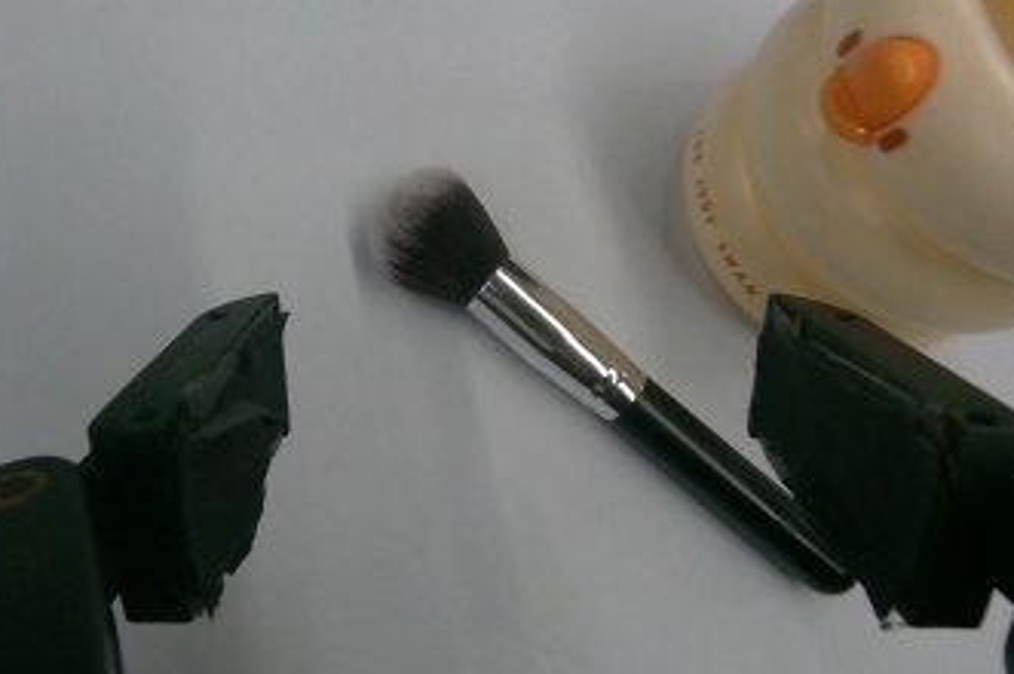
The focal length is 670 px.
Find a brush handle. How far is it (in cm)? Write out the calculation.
Position in the image: (660, 427)
Edges: (634, 406), (851, 586)
Size in pixels = sqrt((851 - 634)**2 + (586 - 406)**2) = 282 px
True size ~ 7.6 cm
Distance from the camera = focal length * true size / size in pixels = 670 * 7.6 / 282 = 18.1 cm
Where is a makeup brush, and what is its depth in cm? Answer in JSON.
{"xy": [439, 243], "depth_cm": 17.6}
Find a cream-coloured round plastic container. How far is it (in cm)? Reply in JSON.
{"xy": [896, 173], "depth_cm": 13.4}
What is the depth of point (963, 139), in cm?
12.5
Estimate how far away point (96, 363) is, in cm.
17.4
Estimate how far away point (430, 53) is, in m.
0.218
